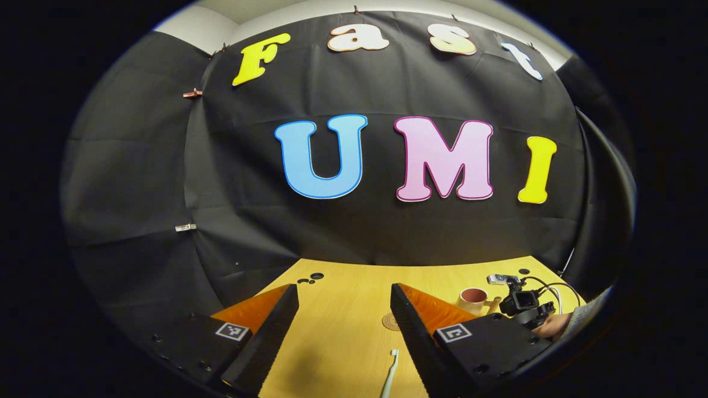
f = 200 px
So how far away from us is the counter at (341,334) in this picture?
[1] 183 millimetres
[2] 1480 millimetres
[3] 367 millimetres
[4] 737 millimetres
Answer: [3]
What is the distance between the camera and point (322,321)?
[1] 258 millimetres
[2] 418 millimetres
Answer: [2]
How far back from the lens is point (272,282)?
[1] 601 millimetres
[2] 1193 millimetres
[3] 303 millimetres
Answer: [1]
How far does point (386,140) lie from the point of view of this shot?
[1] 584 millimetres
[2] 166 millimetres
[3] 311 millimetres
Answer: [1]
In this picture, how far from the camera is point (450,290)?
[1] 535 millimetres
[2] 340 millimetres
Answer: [1]
